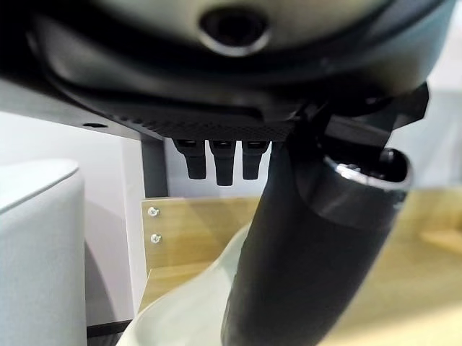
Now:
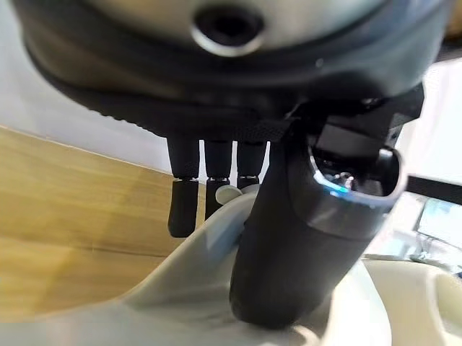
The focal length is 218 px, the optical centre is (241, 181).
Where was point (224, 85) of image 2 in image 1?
on the gripper
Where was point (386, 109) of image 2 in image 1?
on the gripper
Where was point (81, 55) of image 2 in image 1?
on the gripper
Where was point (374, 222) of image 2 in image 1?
on the gripper
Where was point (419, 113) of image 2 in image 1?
on the gripper
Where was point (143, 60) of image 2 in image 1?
on the gripper
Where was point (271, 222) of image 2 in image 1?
on the gripper
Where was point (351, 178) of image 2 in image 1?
on the gripper
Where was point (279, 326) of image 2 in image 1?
out of view
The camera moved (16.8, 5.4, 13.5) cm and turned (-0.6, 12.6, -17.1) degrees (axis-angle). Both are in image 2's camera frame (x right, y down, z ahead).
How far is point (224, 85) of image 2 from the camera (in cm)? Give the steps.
In image 1: it moves with the camera, so can't triangulate
Estimated depth: about 5.4 cm
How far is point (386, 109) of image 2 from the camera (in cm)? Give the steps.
In image 1: it moves with the camera, so can't triangulate
Estimated depth: about 6.0 cm
